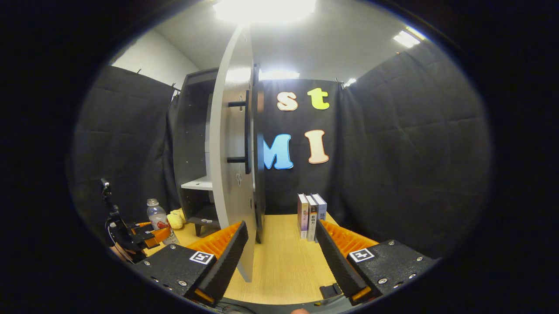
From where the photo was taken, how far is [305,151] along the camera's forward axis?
3.408 feet

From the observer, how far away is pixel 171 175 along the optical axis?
0.857 m

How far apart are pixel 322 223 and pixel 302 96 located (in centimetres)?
120.7

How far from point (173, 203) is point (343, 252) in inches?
48.92

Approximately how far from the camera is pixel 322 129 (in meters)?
1.050

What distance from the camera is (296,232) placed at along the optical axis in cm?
65.9

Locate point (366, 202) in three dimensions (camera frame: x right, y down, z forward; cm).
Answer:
(56.7, 31.8, 76.0)

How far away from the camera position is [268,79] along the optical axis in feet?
3.692

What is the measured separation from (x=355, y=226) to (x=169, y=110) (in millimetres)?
1890

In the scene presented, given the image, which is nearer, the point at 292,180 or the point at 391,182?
the point at 391,182

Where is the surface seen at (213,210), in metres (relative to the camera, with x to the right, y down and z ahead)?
(-0.356, 0.306, 0.636)

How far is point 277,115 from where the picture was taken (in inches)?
42.25

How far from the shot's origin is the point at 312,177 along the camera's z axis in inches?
40.29

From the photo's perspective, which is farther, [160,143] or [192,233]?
[160,143]

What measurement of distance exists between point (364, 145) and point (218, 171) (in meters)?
0.959

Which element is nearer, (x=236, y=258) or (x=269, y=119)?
(x=236, y=258)

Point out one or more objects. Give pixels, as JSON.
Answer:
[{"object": "small black clip", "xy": [328, 291]}, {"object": "bottle", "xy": [157, 218]}]

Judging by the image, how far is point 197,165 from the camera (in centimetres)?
62.0
